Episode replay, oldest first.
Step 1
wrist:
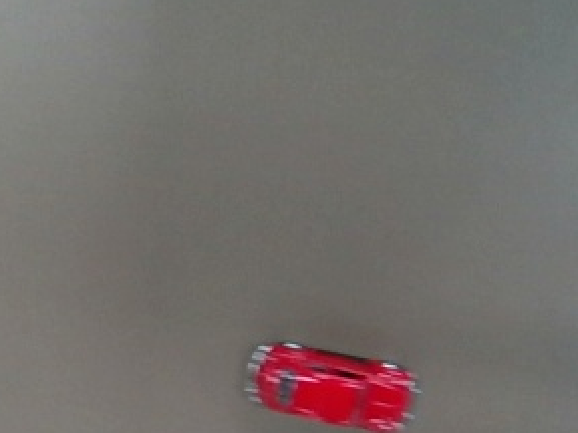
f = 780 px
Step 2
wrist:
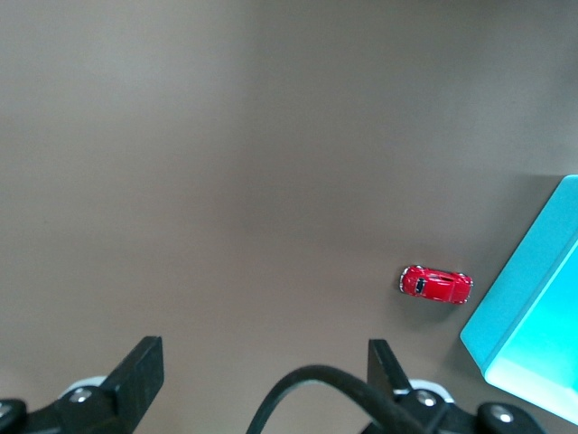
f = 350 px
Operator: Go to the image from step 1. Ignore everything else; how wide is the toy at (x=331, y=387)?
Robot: 0.040 m.
